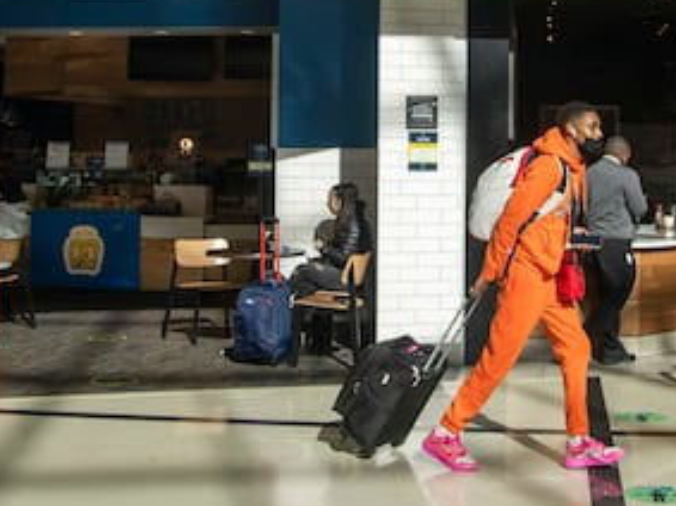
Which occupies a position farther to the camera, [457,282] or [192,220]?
[192,220]

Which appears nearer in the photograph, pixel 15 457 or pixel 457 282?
pixel 15 457

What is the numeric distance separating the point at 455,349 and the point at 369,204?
1.46 m

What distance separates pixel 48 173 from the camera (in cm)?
1130

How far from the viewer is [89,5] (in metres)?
9.43

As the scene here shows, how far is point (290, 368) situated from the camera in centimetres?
720

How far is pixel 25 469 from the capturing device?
4.99m

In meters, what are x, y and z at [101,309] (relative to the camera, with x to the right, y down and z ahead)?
(-2.09, 0.49, 9.79)

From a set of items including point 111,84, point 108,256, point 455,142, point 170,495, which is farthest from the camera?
point 111,84

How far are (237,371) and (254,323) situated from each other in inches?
13.1

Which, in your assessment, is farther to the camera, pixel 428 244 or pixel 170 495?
pixel 428 244

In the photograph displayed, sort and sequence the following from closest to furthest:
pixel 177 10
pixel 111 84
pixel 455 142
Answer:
pixel 455 142
pixel 177 10
pixel 111 84

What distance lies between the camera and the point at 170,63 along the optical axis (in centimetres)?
1258

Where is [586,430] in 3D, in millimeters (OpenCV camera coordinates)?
(1131, 809, 4831)

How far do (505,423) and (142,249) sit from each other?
5833 millimetres

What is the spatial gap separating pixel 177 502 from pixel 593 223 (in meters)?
3.68

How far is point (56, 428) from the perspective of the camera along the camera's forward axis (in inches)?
224

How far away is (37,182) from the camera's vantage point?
441 inches

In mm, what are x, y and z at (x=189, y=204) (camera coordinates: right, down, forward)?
(-1465, -497, 10828)

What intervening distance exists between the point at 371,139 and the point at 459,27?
1.08 meters

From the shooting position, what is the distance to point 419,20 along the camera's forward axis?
24.1 ft

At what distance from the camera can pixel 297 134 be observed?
7872mm

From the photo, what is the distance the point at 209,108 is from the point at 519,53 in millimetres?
4783
